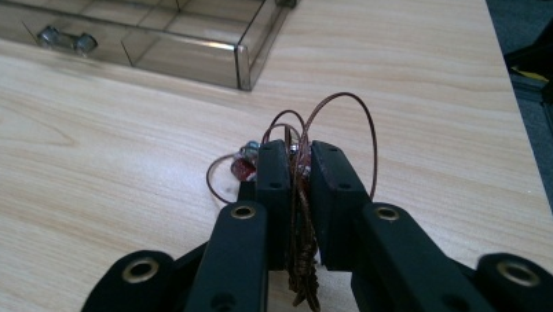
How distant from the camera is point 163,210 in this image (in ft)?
0.426

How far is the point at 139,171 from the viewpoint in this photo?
5.58 inches

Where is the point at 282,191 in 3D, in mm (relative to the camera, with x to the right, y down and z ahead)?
(2, 9, 77)

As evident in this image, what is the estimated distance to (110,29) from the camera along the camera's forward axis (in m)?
0.167

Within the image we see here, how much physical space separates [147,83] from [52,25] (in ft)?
0.218

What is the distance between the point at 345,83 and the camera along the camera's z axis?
0.183m

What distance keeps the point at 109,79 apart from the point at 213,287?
174 mm

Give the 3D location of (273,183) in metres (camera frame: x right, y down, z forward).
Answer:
(-0.001, 0.007, 0.080)

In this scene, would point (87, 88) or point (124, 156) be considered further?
point (87, 88)

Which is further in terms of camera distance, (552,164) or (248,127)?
(552,164)

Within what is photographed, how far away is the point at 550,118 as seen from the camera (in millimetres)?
859

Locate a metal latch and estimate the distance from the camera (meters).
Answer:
(66, 39), 0.177 meters

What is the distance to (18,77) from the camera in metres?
0.179

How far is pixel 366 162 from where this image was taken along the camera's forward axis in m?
0.149

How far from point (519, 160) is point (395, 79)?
0.257 feet

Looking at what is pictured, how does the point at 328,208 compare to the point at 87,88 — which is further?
the point at 87,88

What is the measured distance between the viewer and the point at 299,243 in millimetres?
88

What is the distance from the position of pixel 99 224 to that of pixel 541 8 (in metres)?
1.745
